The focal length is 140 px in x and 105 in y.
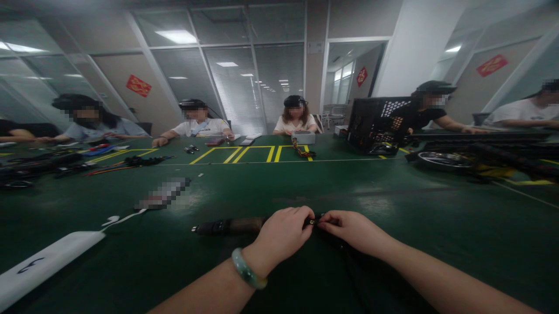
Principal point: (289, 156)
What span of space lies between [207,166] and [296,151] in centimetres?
47.0

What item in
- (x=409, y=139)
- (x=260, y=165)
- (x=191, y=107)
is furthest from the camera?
(x=191, y=107)

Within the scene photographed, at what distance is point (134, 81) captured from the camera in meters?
2.43

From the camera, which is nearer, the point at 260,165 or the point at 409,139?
the point at 260,165

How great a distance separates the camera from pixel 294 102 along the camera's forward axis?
3.923 ft

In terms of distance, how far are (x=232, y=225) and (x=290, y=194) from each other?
195mm

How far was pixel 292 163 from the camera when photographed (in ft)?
2.05

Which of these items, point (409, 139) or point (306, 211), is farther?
point (409, 139)

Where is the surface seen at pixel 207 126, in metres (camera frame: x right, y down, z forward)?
(-0.795, -0.383, 1.306)

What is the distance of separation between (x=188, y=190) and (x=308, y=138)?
71.9 cm

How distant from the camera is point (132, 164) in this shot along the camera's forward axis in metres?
0.67

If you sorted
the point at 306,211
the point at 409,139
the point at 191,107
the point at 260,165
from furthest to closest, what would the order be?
the point at 191,107 > the point at 409,139 > the point at 260,165 > the point at 306,211

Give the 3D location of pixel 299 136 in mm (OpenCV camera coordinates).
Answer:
(68, -175, 893)

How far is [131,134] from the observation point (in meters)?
1.45

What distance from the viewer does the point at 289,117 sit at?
4.306 feet

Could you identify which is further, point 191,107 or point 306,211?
point 191,107

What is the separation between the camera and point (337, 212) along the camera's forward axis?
296mm

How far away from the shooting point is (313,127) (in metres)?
1.28

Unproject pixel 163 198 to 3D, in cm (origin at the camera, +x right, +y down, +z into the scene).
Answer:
(-40.2, 17.9, 43.1)

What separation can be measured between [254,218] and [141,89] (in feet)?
13.65

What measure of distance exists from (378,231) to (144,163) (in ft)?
3.31

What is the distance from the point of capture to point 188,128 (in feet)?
4.24

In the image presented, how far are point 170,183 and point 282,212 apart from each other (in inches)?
17.60
